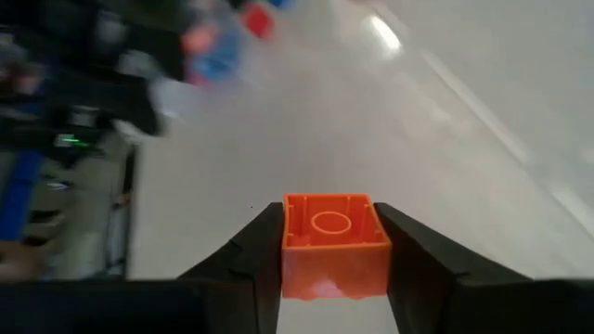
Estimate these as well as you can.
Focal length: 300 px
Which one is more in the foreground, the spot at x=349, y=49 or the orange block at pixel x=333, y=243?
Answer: Of the spot at x=349, y=49 and the orange block at pixel x=333, y=243, the lower depth value goes to the orange block at pixel x=333, y=243.
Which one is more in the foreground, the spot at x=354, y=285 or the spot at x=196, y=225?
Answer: Of the spot at x=354, y=285 and the spot at x=196, y=225, the lower depth value goes to the spot at x=354, y=285.
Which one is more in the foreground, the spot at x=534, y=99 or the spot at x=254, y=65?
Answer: Of the spot at x=534, y=99 and the spot at x=254, y=65, the lower depth value goes to the spot at x=534, y=99.
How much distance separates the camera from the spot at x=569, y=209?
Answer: From where the picture was taken, the spot at x=569, y=209 is about 6.7 inches away.
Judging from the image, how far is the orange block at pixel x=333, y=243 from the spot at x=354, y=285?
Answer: The spot at x=354, y=285 lies at a distance from the orange block at pixel x=333, y=243 of about 0.5 inches.
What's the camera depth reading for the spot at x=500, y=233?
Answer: The photo places the spot at x=500, y=233 at a depth of 7.3 inches.
